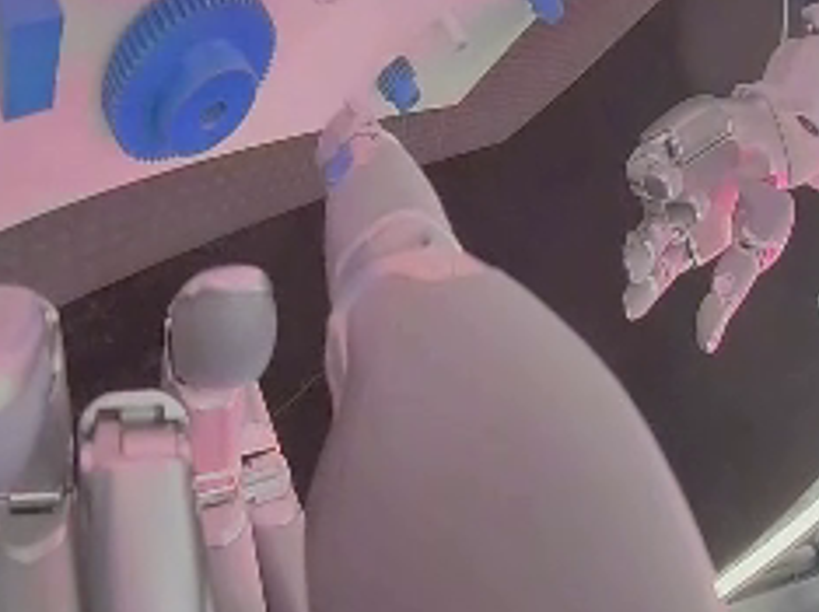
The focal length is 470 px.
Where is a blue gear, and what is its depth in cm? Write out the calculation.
Position in the image: (194, 61)
Edge pixels: (119, 139), (258, 0)
Size in pixels = √((258 − 119)² + (139 − 0)²) = 197 px
Physical size ≈ 5.6 cm
Depth = focal length × physical size / size in pixels = 470 × 5.6 / 197 = 13.4 cm
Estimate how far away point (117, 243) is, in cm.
21.8
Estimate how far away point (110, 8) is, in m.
0.106
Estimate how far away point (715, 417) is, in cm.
94.9
